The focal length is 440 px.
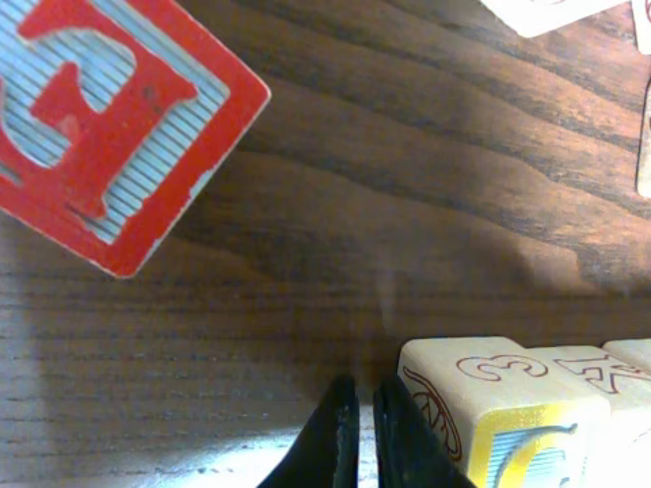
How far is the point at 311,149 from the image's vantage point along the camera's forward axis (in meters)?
0.085

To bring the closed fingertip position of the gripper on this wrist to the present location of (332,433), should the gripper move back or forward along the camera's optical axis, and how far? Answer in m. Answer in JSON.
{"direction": "back", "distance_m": 0.027}

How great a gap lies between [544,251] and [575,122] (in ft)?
0.103

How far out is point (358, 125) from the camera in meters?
0.087

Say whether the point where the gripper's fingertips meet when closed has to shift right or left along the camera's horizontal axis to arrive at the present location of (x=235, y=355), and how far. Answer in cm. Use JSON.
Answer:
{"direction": "left", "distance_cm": 2.5}

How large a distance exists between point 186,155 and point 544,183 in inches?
3.26

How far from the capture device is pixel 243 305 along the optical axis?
0.088 m

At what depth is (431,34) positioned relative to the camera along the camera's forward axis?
8.7 centimetres

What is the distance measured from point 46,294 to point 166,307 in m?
0.019

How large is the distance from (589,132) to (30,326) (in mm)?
122

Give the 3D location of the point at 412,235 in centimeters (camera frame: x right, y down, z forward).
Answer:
(1.9, -0.2, 9.4)

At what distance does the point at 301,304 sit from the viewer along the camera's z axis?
90mm

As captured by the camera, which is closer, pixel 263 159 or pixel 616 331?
pixel 263 159

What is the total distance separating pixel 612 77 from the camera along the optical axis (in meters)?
0.099

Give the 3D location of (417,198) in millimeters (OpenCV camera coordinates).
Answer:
(20, -10, 92)

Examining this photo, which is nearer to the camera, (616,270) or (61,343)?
(61,343)

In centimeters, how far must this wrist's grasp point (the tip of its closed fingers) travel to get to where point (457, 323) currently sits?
2.8

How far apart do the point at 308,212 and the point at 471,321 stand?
0.047 m

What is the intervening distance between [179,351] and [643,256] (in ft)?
0.386

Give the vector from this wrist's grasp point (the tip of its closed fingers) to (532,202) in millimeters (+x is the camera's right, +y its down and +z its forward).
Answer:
(41, -44, 5)

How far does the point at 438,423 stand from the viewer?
0.264 ft

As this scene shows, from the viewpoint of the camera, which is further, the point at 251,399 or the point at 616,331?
the point at 616,331

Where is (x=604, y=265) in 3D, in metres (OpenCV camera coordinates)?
(0.073, 0.005, 0.109)

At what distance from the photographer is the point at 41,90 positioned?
47mm

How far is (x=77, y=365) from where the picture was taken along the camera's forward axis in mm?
82
